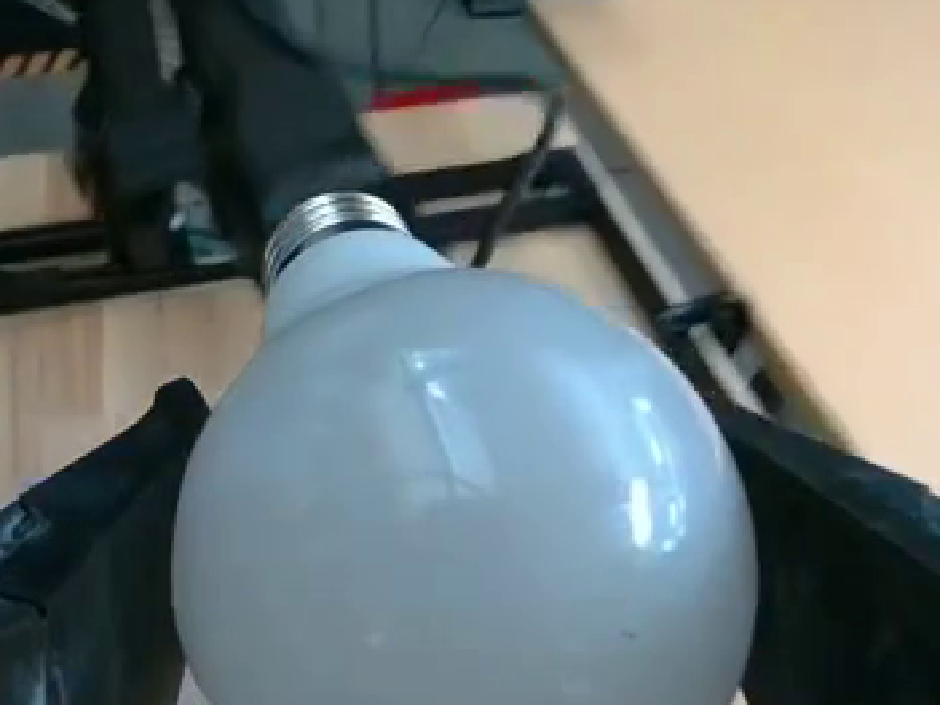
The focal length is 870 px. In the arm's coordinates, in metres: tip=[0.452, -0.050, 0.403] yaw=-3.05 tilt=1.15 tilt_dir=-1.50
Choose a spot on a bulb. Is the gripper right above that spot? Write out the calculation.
Bulb: at (461, 502)
Going straight down, the gripper lands at: (444, 424)
Gap right in the image ~ -0.003 m
Gap up in the image ~ -0.026 m
Image right, in the arm's axes = (cos(yaw), sin(yaw)) = (cos(-3.05), sin(-3.05)) = (-0.996, -0.091)
Image up, in the arm's axes = (-sin(yaw), cos(yaw)) = (0.091, -0.996)
Move = gap right * image right + gap up * image up = -0.003 * (-0.996, -0.091) + (-0.026) * (0.091, -0.996) = (0.001, 0.026) m
Goal = tip + move = (0.452, -0.050) + (0.001, 0.026) = (0.453, -0.024) m
Distance to move = sqrt(0.001**2 + 0.026**2) = 0.026 m
Lined up (within 0.02 m)? 0.026 >= 0.02, so no
